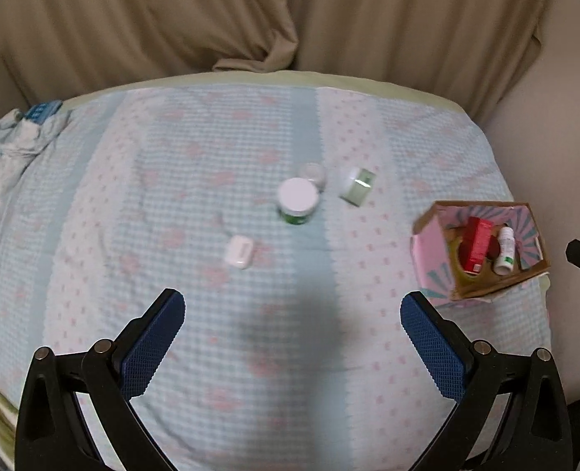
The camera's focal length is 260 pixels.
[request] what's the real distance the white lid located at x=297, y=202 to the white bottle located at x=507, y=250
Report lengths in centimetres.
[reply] 46.6
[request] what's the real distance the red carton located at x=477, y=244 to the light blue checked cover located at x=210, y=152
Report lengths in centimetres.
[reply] 59.6
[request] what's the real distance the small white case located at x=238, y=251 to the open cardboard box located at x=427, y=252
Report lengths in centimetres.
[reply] 34.8
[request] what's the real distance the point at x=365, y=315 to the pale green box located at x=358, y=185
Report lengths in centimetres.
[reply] 24.0
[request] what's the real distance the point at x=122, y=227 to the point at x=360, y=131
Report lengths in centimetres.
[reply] 59.3
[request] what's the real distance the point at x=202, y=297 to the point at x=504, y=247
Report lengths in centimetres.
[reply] 61.6
